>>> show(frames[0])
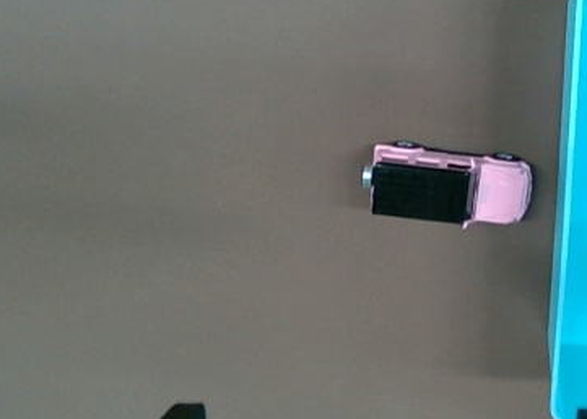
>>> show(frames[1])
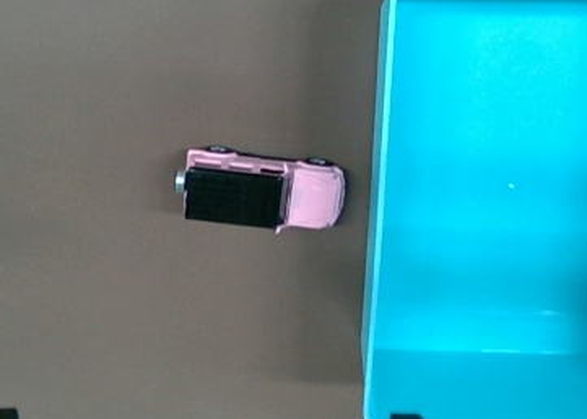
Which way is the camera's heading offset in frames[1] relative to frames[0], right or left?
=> Right.
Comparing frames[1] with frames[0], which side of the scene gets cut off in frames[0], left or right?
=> Right.
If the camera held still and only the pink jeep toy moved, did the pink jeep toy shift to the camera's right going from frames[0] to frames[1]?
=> No.
